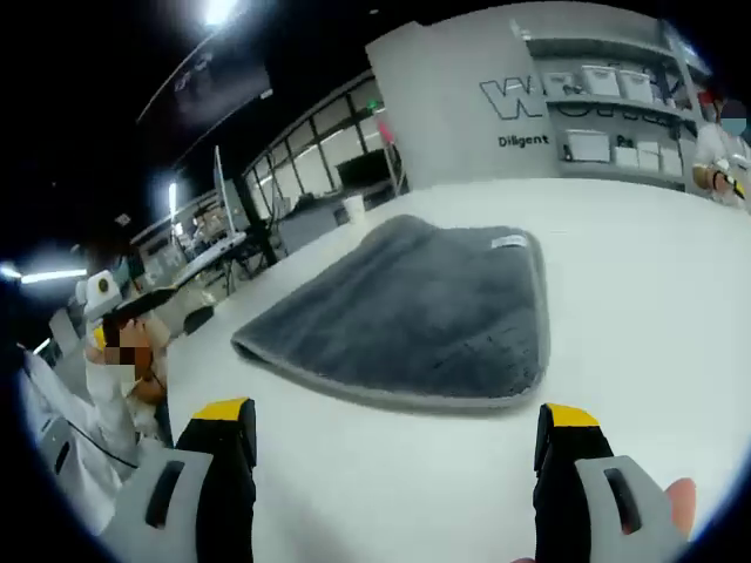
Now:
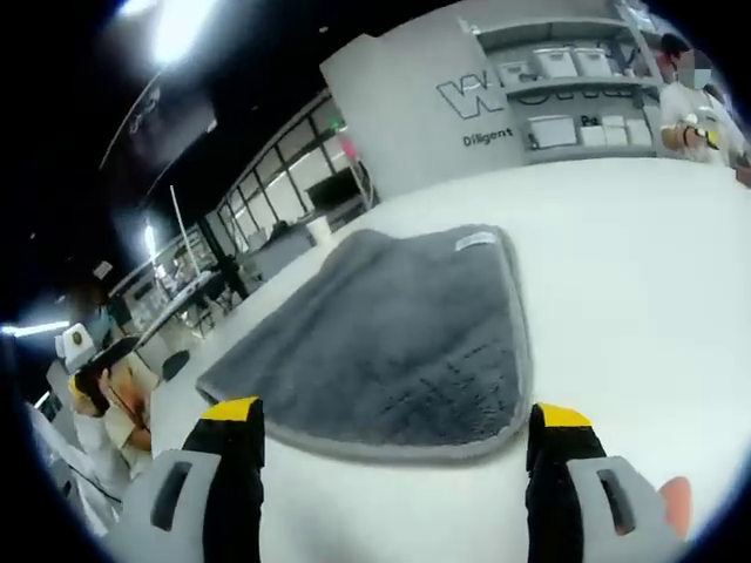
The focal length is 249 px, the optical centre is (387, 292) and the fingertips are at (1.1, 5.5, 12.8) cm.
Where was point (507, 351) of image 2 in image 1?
[532, 333]
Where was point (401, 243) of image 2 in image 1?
[442, 232]
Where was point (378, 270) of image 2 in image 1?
[421, 254]
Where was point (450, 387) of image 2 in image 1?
[487, 354]
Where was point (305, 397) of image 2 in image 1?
[355, 354]
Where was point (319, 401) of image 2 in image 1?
[369, 359]
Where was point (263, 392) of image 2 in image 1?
[311, 349]
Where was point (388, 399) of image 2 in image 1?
[435, 359]
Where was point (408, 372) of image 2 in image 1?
[452, 339]
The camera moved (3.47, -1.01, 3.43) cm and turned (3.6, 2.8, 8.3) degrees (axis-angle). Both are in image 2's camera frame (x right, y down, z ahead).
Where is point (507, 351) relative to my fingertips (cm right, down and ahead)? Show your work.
Same point in image 1: (532, 333)
Lens distortion: too large to triangulate
Estimated depth ≈ 13.9 cm
Right of the camera ≈ 7.5 cm
Down from the camera ≈ 3.7 cm
Offset = (right, down, depth) - fingertips = (7.5, 3.7, 13.9) - (1.1, 5.5, 12.8) = (6.4, -1.8, 1.1) cm
If I closed now, would that point be between the fingertips? no
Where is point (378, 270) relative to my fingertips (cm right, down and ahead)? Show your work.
Same point in image 1: (421, 254)
Lens distortion: small
With the camera's turn undone = (421, 254) rotated by (-3.6, -2.8, -8.3) degrees = (404, 266)
Disparity in x = 404 - 378 = 26 px
Pixels from centre = 404 - 387 = 17 px
Depth = (focal length · move right - pixels from centre · move ahead) / disparity = (249 · 3.47 - 17 · 3.43) / 26 = (864.03 - 58.31) / 26 = 805.72 / 26 = 31.0 cm
Right of the camera = (x - centre x) · depth / focal length = (378 - 387) · 31.0 / 249 = -1.1 cm
Down from the camera = (y - centre y) · depth / focal length = (270 - 292) · 31.0 / 249 = -2.7 cm
Offset = (right, down, depth) - fingertips = (-1.1, -2.7, 31.0) - (1.1, 5.5, 12.8) = (-2.2, -8.2, 18.2) cm
If I closed now, would that point be between the fingertips? no
